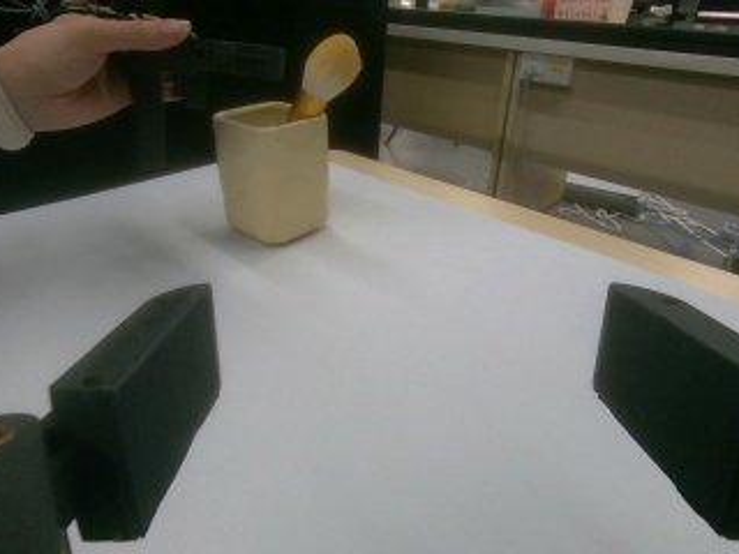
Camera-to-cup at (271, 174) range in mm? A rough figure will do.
About 415 mm
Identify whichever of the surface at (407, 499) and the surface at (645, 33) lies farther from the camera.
The surface at (645, 33)
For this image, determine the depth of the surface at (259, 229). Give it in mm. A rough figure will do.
About 445 mm
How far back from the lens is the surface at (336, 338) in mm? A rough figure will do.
About 343 mm
